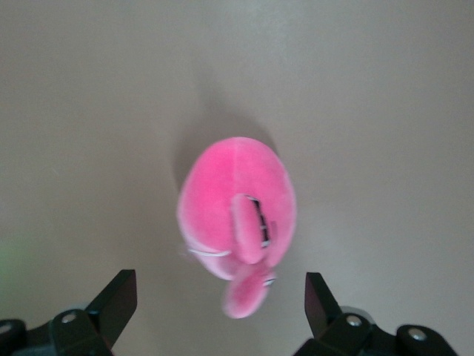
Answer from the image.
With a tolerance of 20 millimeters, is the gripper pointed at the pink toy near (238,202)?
nope
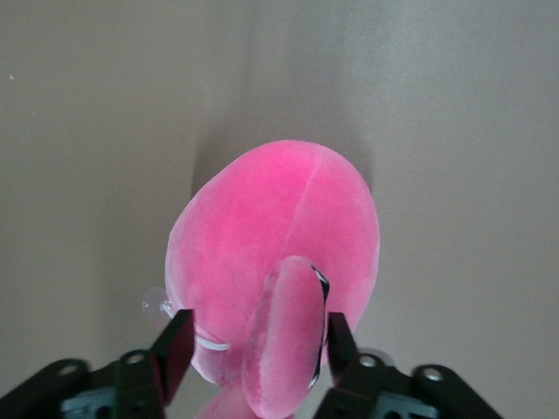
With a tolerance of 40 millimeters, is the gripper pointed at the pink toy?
nope
